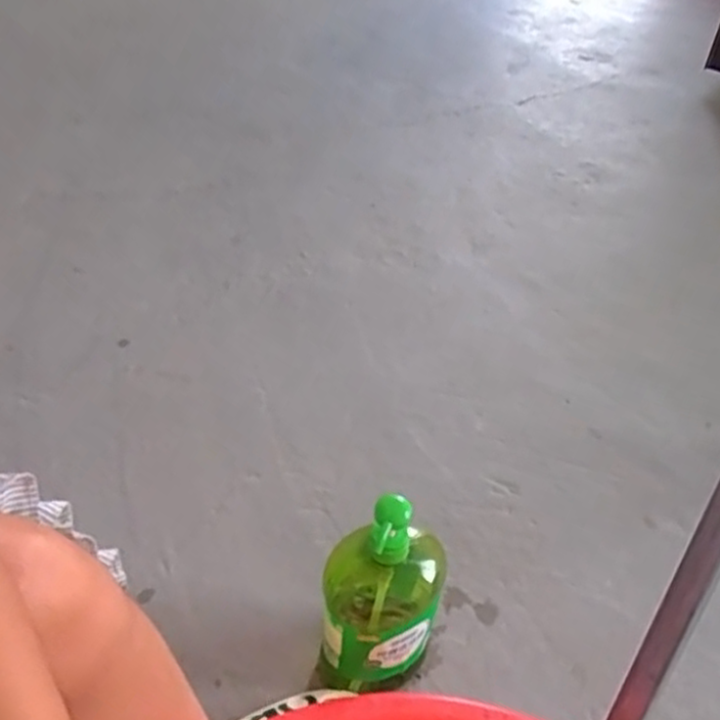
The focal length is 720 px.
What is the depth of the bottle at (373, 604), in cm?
69.1
